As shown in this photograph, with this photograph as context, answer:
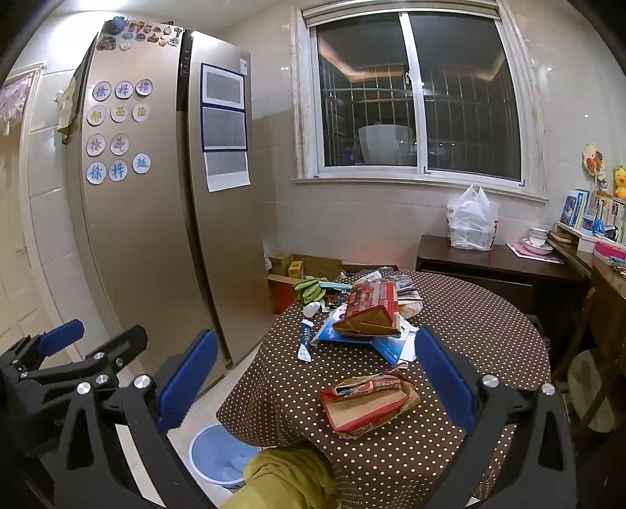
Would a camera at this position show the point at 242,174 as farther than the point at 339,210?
No

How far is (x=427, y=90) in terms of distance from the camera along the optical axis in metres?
1.068

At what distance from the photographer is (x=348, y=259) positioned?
5.250 feet

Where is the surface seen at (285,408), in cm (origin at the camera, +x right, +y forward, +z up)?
(-3.9, 28.3, -19.8)

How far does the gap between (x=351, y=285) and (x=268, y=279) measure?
107.4 cm

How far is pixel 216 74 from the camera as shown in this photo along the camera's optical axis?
0.822m

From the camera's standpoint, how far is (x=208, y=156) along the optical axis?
3.022 feet

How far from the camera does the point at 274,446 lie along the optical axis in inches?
14.30

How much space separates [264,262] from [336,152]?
90.3cm

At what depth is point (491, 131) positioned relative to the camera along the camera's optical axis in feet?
3.245

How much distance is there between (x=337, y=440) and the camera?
0.230 m

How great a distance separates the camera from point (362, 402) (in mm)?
252

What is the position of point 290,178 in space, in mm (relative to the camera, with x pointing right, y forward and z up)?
(-165, 1589, 581)

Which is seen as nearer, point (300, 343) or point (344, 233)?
point (300, 343)

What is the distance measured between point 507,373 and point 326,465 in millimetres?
384

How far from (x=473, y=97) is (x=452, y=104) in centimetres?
16.5

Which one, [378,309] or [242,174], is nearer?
[378,309]

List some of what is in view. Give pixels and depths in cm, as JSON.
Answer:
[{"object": "round table", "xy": [469, 325], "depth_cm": 41.1}, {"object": "white plastic bag", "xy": [469, 219], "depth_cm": 97.9}, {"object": "dark sideboard", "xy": [488, 258], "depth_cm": 90.6}, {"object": "red carton", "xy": [372, 309], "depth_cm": 32.5}, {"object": "tube", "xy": [305, 338], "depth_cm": 40.9}]
